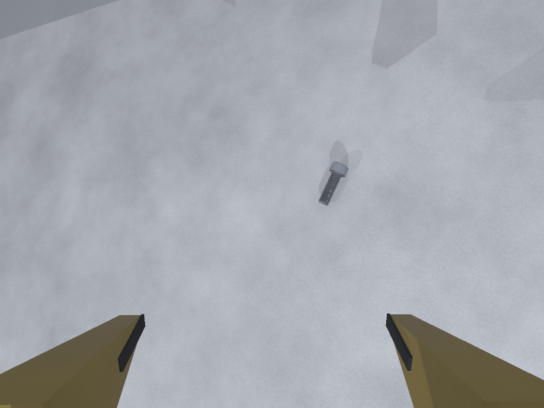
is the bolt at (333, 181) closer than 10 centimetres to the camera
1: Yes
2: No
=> 2
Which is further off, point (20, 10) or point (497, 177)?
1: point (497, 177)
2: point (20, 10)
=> 2
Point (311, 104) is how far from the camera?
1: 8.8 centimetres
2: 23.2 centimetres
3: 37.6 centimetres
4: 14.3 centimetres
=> 2
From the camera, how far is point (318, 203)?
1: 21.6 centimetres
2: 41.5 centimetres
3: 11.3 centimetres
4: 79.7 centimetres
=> 1
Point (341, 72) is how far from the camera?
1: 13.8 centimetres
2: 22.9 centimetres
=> 2
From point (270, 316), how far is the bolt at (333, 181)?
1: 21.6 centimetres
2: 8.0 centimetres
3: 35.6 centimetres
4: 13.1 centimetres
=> 2
